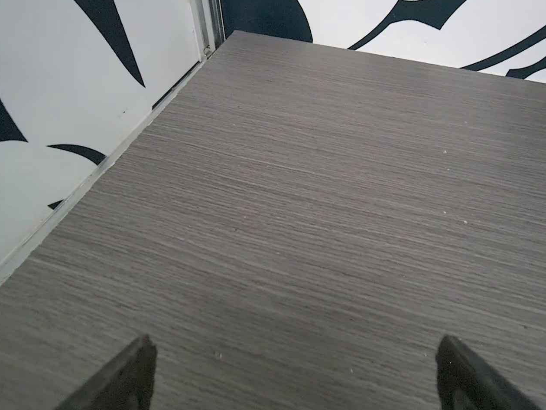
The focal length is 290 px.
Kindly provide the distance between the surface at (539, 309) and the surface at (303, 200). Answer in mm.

~166 millimeters

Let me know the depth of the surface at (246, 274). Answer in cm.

19.5 centimeters.

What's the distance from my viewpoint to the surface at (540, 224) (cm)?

Estimated at 21.1 centimeters.

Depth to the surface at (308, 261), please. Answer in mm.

199 millimeters, roughly.

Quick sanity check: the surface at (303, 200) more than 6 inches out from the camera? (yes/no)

Yes

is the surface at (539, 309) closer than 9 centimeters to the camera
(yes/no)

No

